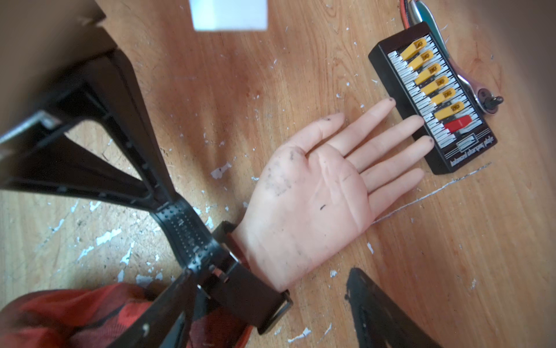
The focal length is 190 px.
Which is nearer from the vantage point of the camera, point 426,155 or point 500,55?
point 426,155

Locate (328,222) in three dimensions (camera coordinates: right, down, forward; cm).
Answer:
(4.4, 3.8, 15.0)

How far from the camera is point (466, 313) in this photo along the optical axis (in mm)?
190

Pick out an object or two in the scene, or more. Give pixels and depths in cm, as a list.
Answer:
- black rectangular board [433, 99]: 19.8 cm
- watch [250, 288]: 12.1 cm

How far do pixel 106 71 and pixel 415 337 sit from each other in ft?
0.46

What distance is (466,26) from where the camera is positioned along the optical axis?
0.24 metres

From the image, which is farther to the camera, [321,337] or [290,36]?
[290,36]

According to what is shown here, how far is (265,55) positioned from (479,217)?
10.92 inches

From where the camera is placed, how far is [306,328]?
0.17 meters

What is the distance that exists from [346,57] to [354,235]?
0.580 ft

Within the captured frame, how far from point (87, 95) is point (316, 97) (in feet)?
0.59

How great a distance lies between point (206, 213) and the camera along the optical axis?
175 millimetres

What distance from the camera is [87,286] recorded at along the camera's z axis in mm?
157

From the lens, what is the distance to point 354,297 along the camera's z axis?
9.3cm

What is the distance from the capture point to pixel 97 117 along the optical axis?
3.17 inches

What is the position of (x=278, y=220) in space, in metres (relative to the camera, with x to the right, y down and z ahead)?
(0.005, 0.035, 0.145)

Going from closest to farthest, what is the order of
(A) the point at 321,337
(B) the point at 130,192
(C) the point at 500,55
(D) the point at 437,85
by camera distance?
(B) the point at 130,192
(A) the point at 321,337
(D) the point at 437,85
(C) the point at 500,55

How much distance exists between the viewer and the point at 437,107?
7.91 inches
